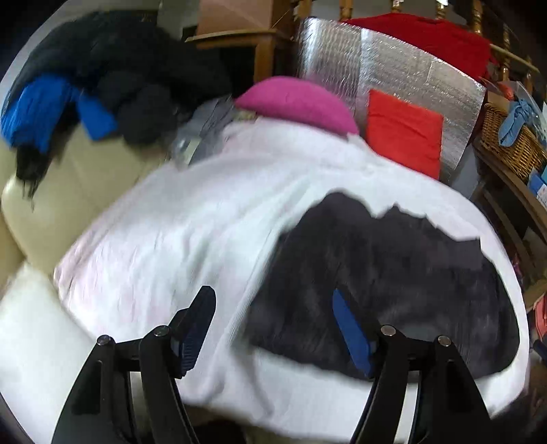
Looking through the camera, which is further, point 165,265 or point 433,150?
point 433,150

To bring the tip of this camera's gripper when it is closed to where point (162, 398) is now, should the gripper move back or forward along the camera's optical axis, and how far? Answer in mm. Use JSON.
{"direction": "back", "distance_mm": 92}

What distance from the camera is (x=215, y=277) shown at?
0.309 meters

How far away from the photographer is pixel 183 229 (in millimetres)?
379

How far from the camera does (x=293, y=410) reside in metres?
0.173

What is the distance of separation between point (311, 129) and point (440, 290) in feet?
1.901

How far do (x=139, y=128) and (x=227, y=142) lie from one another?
293 millimetres

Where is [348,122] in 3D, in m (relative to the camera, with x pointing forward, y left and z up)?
(0.599, -0.259, 0.366)

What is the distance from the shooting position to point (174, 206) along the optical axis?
1.430ft

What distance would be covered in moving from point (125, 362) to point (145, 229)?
1.258 feet

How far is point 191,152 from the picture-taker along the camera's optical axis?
576mm

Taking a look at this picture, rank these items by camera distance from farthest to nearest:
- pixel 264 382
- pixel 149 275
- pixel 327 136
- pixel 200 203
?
pixel 327 136 > pixel 200 203 > pixel 149 275 > pixel 264 382

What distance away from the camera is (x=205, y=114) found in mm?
578

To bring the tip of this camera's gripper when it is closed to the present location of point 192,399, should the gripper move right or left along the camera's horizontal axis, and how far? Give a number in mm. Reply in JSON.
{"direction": "left", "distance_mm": 88}

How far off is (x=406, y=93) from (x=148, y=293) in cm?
120.2

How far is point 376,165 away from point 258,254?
1.969ft

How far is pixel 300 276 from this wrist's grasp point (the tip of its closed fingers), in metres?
0.129

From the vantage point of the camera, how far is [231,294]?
29.1 centimetres

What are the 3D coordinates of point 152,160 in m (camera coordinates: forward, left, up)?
(0.529, 0.348, 0.213)

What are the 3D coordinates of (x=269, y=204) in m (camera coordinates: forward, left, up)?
(0.448, 0.002, 0.061)

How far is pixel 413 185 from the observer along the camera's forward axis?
25.47 inches

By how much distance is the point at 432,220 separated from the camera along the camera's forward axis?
497 mm

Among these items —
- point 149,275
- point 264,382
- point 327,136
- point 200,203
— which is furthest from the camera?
point 327,136

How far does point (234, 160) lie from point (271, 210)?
0.931 feet

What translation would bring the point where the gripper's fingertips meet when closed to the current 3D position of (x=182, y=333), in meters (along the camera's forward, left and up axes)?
(-0.060, 0.034, -0.004)

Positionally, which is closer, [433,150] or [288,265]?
[288,265]

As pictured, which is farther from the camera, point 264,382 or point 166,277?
point 166,277
